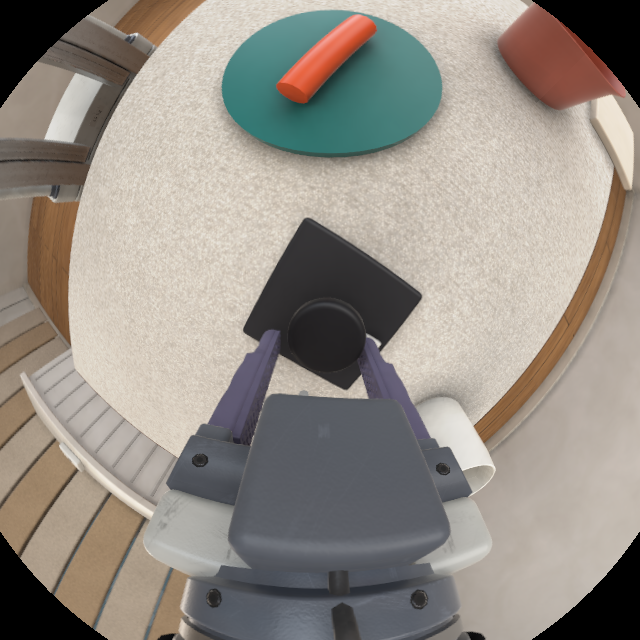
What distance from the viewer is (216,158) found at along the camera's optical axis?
142mm

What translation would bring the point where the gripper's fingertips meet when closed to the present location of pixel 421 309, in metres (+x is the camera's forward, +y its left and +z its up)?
(0.008, -0.083, 0.026)

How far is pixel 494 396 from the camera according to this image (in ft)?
0.666

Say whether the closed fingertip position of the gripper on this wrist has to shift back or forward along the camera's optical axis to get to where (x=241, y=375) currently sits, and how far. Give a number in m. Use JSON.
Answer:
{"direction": "back", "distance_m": 0.063}

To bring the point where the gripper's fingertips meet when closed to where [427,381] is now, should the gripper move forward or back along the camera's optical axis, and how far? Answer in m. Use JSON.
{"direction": "forward", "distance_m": 0.032}

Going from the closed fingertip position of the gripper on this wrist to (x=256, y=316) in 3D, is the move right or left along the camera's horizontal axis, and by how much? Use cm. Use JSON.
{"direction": "left", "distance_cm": 5.1}

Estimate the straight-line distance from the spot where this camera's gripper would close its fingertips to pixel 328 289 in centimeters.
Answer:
4.1

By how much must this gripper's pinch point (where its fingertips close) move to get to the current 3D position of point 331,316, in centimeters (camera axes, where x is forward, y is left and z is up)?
(-3.8, -0.7, 2.0)

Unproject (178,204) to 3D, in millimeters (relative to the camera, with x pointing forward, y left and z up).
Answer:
(157, 122, 100)

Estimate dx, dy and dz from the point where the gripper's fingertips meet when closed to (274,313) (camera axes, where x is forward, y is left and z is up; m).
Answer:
(0.014, 0.036, 0.023)

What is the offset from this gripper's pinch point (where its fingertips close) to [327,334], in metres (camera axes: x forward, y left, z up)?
(-0.033, -0.005, 0.009)

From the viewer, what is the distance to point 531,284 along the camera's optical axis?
6.13 inches

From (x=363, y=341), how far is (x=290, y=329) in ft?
0.144

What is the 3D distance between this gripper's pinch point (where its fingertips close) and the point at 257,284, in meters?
0.068

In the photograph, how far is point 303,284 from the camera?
17.2 centimetres

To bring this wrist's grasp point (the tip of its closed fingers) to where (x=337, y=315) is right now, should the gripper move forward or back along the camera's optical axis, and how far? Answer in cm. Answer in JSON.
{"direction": "back", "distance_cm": 3.8}

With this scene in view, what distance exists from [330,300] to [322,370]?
0.147ft

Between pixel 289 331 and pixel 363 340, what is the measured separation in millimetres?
44

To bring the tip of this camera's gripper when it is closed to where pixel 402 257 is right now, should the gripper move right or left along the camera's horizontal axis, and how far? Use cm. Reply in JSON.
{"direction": "right", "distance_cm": 6.3}

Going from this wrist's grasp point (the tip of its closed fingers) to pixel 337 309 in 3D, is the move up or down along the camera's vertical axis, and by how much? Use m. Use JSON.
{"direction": "up", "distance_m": 0.023}
